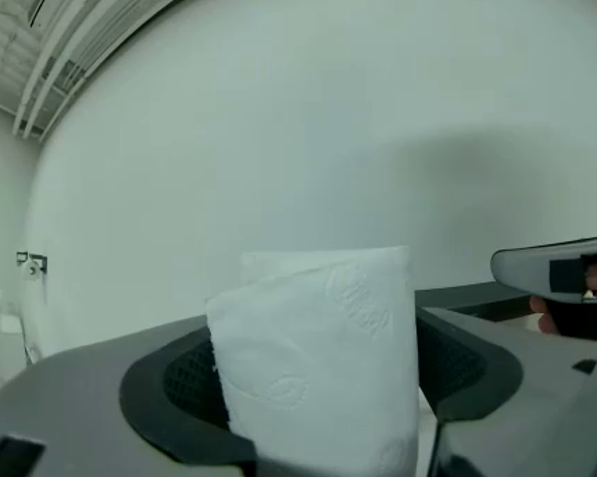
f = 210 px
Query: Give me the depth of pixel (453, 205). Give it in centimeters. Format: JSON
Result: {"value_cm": 23.6}
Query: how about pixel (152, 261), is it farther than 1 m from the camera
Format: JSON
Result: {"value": false}
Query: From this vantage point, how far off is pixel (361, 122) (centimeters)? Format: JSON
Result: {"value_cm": 29.5}
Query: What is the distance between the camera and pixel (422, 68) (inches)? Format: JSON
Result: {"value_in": 10.5}
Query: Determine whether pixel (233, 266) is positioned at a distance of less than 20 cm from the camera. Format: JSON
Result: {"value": false}
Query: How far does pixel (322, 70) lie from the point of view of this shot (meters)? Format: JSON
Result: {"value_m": 0.335}
